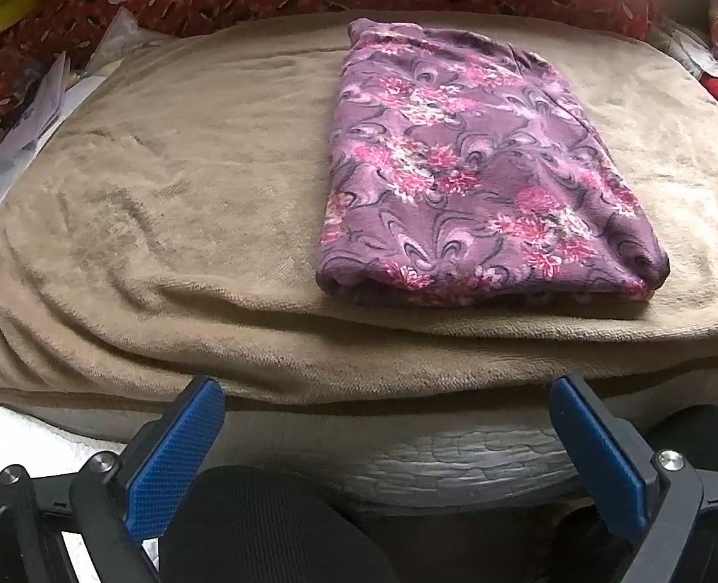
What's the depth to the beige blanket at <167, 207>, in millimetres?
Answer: approx. 270 millimetres
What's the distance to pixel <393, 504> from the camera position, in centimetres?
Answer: approx. 26.2 centimetres
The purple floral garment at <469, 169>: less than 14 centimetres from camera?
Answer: no
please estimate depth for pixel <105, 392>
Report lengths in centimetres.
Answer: approx. 22.7 centimetres
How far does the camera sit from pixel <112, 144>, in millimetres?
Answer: approx. 337 millimetres
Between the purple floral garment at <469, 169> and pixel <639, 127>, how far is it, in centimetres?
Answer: approx. 25.6 centimetres
